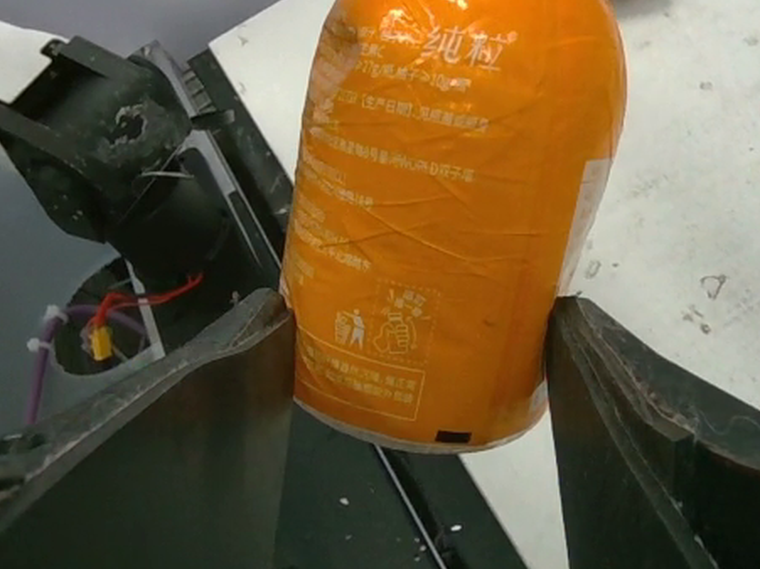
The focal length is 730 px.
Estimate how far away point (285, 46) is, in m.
0.612
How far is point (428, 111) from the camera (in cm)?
11.7
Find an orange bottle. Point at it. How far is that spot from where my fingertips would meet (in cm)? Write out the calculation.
Where the fingertips would meet: pixel (421, 310), depth ≈ 14.9 cm
Orange bottle: pixel (464, 111), depth ≈ 11.6 cm
Forward = object depth − fingertip depth = 11.6 − 14.9 = -3.3 cm
Right of the fingertips ≈ 0.7 cm
Down from the fingertips ≈ -3.6 cm
Distance = √(forward² + right² + down²) = √((-3.3)² + 0.7² + (-3.6)²) = 4.9 cm
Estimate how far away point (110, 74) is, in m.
0.376
